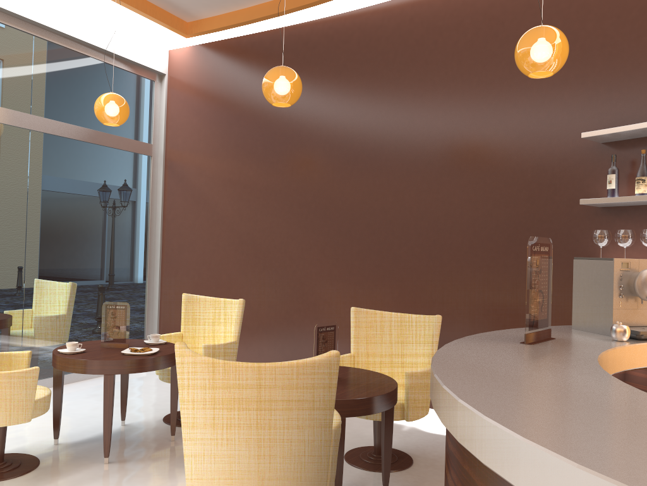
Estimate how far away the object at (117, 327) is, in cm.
410.7
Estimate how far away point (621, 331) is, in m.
2.272
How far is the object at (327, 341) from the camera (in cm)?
328.5
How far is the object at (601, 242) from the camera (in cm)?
375.5
